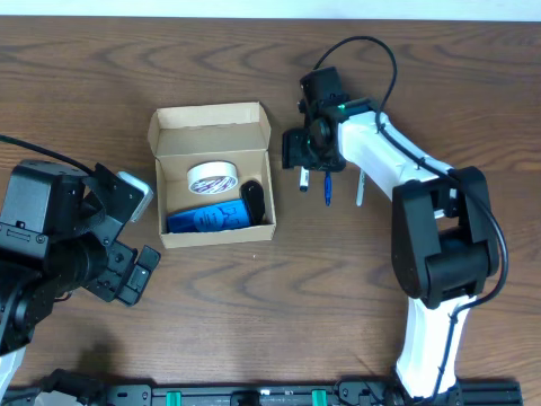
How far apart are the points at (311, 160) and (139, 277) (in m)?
0.415
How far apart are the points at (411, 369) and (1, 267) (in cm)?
51.6
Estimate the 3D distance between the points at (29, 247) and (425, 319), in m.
0.423
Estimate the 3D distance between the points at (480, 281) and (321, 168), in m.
0.384
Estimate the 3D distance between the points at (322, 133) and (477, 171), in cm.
22.8
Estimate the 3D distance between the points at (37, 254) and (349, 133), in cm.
41.2
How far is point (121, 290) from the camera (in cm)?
55.4
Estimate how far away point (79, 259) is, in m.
0.493
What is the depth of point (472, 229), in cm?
52.4
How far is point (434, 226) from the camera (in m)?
0.518
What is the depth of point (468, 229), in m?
0.550
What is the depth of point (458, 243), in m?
0.535
